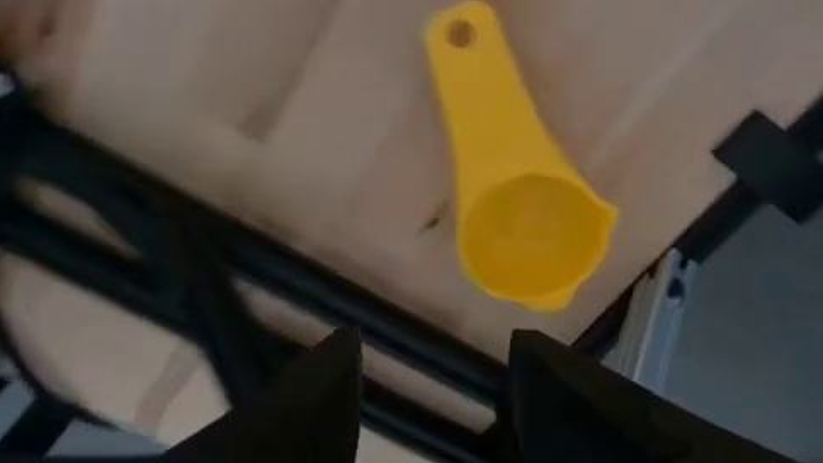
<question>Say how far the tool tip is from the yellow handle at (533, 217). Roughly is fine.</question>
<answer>Approximately 160mm.</answer>
